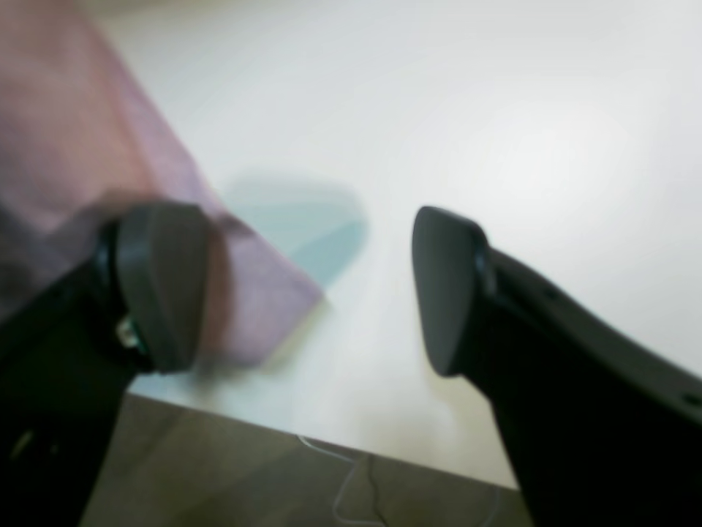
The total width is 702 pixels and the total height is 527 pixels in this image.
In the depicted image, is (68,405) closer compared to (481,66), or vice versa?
(68,405)

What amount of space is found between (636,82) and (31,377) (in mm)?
178

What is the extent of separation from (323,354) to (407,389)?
0.125 feet

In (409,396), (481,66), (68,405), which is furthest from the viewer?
(409,396)

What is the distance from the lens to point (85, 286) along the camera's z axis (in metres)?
0.070

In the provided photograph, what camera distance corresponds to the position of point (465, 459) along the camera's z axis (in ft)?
0.578

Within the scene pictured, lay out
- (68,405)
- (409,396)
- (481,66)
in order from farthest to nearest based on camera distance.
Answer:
(409,396), (481,66), (68,405)

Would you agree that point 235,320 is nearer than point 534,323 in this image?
No

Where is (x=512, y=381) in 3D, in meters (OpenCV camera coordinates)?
(0.029, 0.021, 0.076)

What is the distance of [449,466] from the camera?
17.5cm

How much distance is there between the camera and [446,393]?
6.37 inches

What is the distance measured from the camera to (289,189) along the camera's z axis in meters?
0.118

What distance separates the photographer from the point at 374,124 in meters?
0.119

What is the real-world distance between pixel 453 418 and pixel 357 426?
40mm

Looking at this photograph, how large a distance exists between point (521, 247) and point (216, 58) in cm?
11.5

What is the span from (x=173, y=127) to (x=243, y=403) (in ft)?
0.310

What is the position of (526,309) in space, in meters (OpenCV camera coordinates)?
(0.030, 0.008, 0.072)

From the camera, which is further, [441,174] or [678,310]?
[678,310]

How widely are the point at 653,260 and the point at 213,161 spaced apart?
0.165 metres

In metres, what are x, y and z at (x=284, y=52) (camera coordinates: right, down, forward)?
(-0.018, -0.056, 0.105)

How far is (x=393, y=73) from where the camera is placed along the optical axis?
116mm

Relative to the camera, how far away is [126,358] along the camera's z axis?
79mm

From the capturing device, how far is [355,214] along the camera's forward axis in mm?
127
